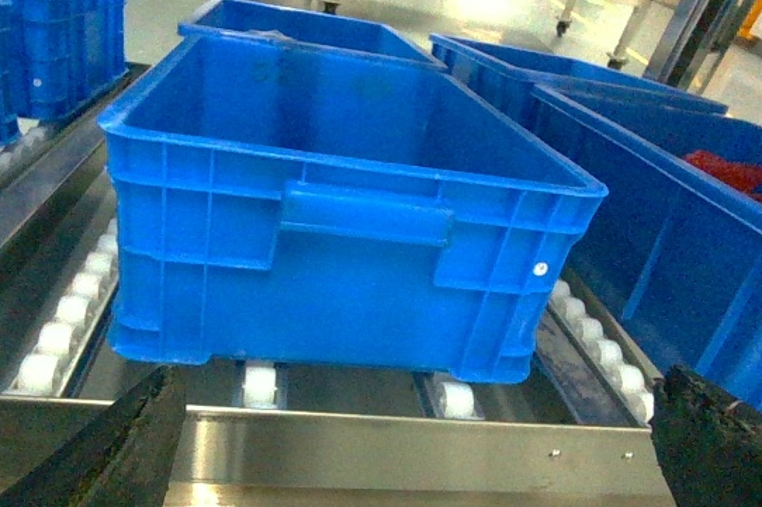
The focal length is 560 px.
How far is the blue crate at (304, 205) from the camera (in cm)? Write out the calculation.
Physical size ≈ 30.0 cm
Edge pixels: (118, 194), (588, 222)
Size in pixels = sqrt((588 - 118)^2 + (222 - 194)^2) = 471 px
Distance = focal length * physical size / size in pixels = 560 * 30.0 / 471 = 35.7 cm
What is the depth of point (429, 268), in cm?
37.4
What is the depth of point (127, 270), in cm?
35.6
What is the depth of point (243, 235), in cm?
34.7
